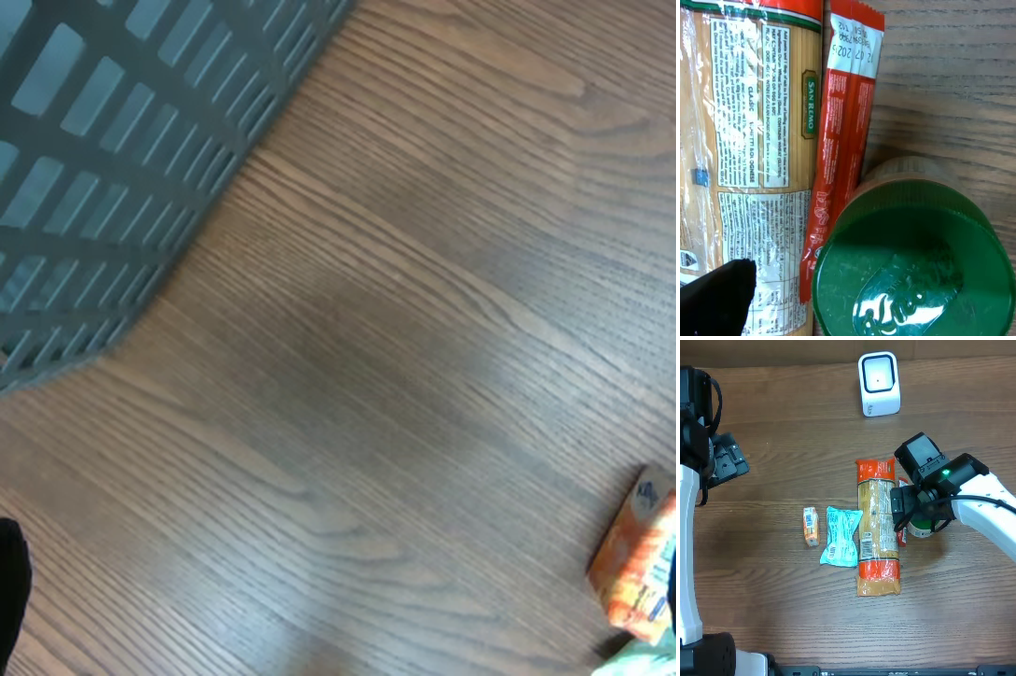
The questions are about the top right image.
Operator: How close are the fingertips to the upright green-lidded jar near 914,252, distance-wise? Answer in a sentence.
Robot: The upright green-lidded jar near 914,252 sits 11 mm from the gripper's fingertips.
